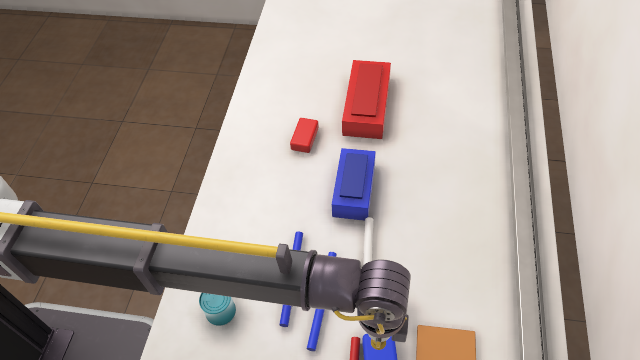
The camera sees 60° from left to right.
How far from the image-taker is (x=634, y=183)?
0.92m

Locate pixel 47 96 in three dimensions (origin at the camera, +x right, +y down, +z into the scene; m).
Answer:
(-1.343, -0.412, 2.756)

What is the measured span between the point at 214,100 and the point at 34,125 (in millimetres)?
853

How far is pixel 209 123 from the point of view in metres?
2.60

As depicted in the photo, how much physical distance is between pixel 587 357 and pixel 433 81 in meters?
1.11

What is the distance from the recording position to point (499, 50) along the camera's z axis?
60.86 inches

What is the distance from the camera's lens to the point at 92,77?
9.261ft

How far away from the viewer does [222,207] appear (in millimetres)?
1277

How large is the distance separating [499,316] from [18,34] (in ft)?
9.85

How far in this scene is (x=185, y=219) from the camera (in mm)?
2283

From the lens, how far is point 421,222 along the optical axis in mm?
1228

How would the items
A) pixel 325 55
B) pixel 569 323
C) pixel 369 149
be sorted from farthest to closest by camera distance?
pixel 569 323 → pixel 325 55 → pixel 369 149

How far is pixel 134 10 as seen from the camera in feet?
10.05

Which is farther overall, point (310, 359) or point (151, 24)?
point (151, 24)

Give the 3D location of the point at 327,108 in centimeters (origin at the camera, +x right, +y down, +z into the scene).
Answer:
(1.9, -18.5, 144.6)

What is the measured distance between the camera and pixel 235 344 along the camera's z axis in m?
1.08

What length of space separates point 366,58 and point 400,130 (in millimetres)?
279

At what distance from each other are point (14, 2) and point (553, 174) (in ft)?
9.79

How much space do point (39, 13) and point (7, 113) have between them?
78.1 cm

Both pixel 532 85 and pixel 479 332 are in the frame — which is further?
pixel 532 85

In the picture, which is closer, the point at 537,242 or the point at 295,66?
the point at 537,242

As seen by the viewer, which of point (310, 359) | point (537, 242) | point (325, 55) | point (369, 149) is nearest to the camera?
point (310, 359)

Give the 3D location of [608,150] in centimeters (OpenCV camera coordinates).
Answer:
(54.1, -5.5, 104.9)
